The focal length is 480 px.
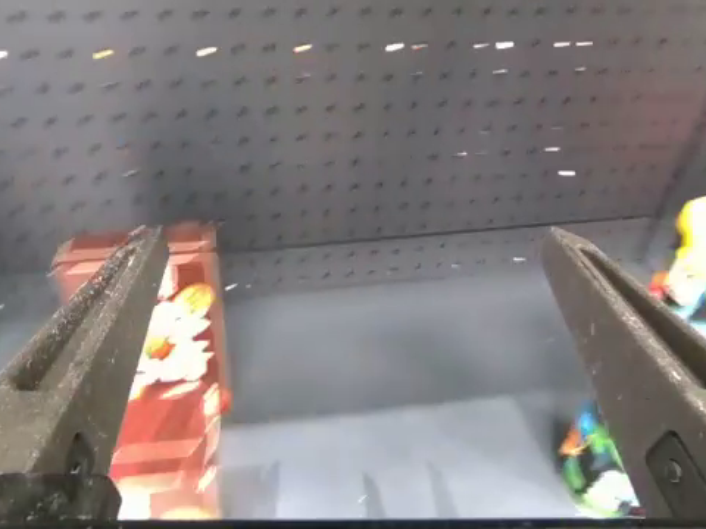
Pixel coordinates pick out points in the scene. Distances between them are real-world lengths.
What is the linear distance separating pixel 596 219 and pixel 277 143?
0.366 meters

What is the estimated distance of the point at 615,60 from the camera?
0.458 meters

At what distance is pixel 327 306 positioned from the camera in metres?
0.472

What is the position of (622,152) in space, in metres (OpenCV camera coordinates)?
(0.275, -0.115, 0.514)

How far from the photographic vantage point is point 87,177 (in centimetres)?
40.4

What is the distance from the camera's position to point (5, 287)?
428 mm

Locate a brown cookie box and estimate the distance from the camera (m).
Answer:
[183, 366], 0.313 m

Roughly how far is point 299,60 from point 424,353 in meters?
0.273

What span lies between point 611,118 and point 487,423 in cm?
32.3

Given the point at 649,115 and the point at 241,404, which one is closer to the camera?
the point at 241,404

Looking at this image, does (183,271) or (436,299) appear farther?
(436,299)

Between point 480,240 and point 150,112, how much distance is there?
1.143ft

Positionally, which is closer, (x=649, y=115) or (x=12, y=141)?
(x=12, y=141)

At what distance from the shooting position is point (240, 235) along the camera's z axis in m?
0.462

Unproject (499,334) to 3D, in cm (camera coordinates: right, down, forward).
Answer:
(13.9, 6.7, 47.0)

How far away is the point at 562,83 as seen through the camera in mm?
456

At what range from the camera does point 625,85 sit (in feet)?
1.556

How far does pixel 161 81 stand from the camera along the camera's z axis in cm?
37.9
